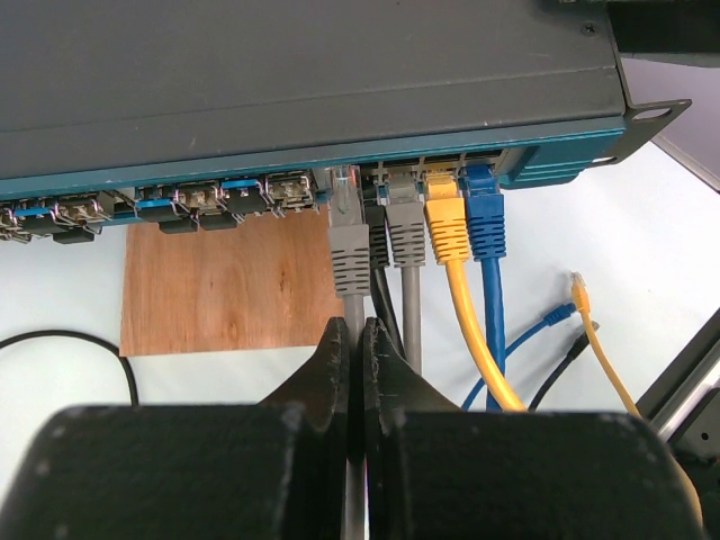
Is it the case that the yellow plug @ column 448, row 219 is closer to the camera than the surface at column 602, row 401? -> yes
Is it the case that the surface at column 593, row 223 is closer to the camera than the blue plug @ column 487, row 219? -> no
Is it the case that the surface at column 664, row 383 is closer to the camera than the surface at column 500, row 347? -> no
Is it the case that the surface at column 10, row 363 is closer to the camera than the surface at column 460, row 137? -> no
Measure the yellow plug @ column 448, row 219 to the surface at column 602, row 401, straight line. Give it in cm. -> I get 34.8 cm.
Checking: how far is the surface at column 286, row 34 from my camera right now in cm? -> The depth is 14.2 cm.
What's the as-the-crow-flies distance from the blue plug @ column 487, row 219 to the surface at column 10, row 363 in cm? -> ~49.8 cm
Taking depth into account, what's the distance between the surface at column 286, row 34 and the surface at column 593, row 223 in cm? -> About 39.2 cm.
